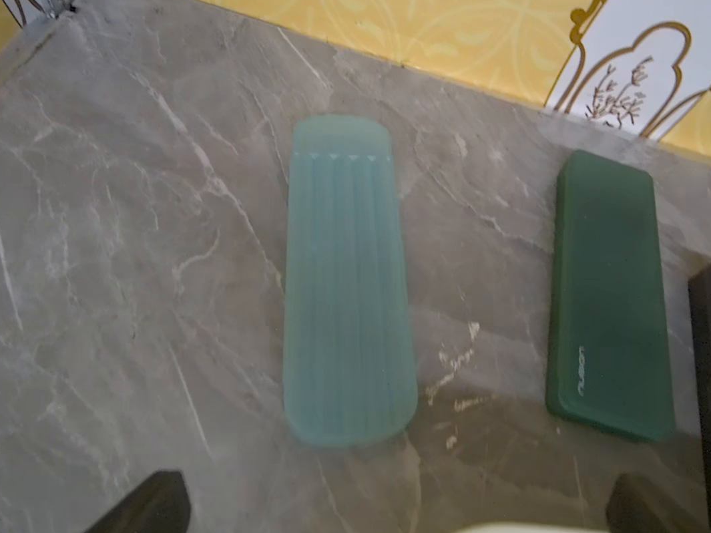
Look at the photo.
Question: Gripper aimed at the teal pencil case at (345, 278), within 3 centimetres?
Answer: no

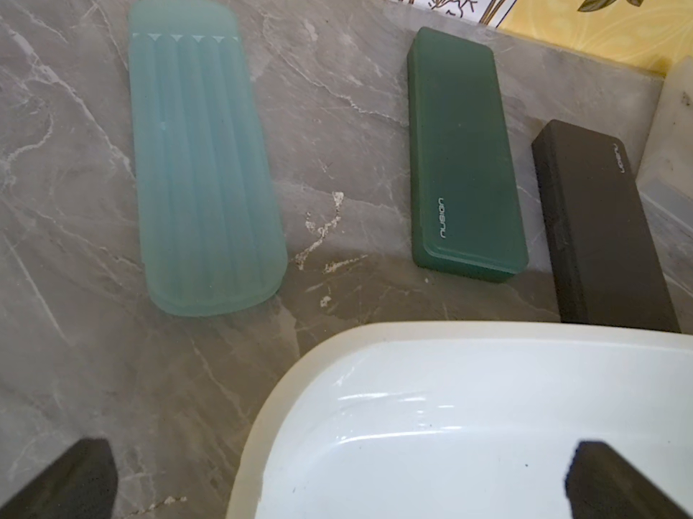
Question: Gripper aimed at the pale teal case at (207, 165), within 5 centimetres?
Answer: no

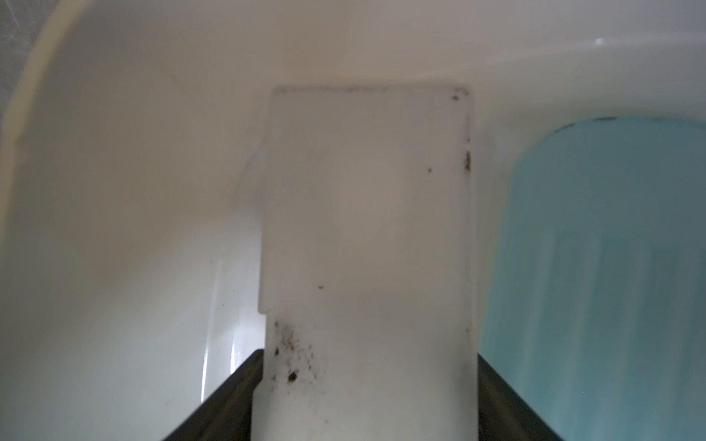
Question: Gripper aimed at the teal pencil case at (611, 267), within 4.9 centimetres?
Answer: no

